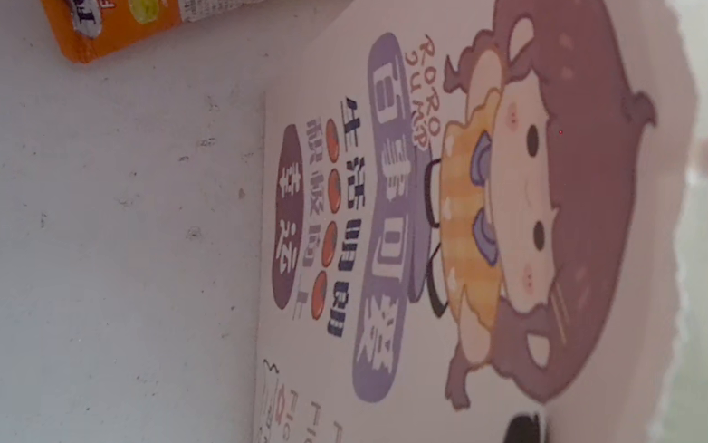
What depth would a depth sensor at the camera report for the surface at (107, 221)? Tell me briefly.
Somewhere near 298 millimeters.
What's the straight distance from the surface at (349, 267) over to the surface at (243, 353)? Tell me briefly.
~143 millimeters
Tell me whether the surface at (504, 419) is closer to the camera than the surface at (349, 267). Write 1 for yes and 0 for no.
1
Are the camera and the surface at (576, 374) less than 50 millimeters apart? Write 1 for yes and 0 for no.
0
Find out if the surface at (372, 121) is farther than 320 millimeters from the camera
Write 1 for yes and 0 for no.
0
